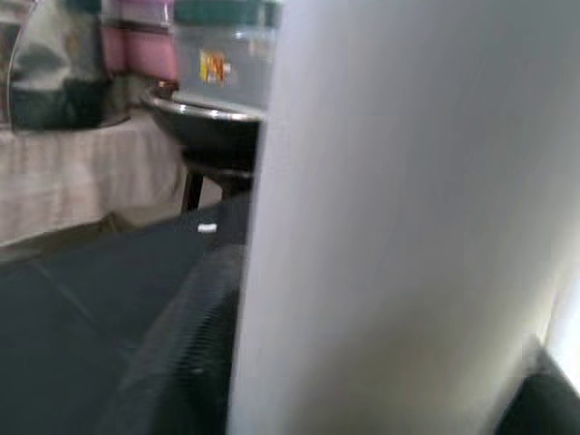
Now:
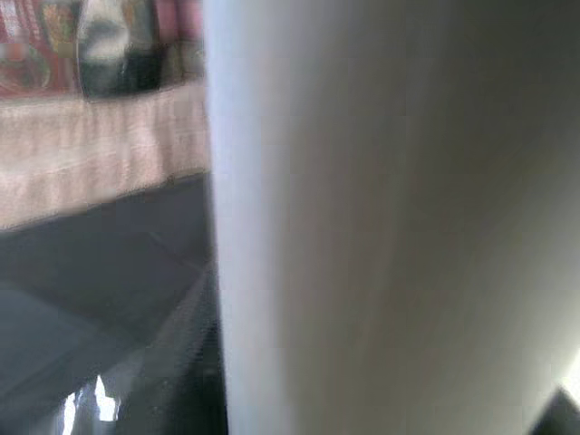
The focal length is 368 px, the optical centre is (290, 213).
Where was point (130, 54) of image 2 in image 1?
[71, 87]
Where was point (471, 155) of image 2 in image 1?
out of view
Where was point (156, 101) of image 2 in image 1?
[96, 135]
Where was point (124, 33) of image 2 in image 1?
[65, 64]
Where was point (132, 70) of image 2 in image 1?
[72, 104]
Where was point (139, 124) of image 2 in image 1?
[75, 159]
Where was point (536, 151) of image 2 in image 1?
out of view
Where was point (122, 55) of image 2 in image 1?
[62, 88]
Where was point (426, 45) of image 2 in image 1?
out of view
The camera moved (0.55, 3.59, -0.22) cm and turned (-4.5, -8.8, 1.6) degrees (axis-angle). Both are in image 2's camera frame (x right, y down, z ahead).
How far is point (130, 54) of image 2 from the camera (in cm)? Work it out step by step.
In image 1: (71, 87)
Lens distortion: small
Corrected for the turn = (71, 87) rotated by (4.5, 8.8, -1.6) degrees = (133, 70)
Disparity in y = 70 - 54 = 16 px
Pixels from centre = 70 - 213 = -143 px
Depth = (focal length * move down - pixels from centre * move ahead) / disparity = (368 * 3.59 - (-143) * (-0.22)) / 16 = (1321.12 - 31.46) / 16 = 1289.66 / 16 = 80.6 cm
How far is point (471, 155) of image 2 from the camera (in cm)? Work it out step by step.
In image 1: out of view, so can't triangulate
Estimated depth ~ 4.0 cm
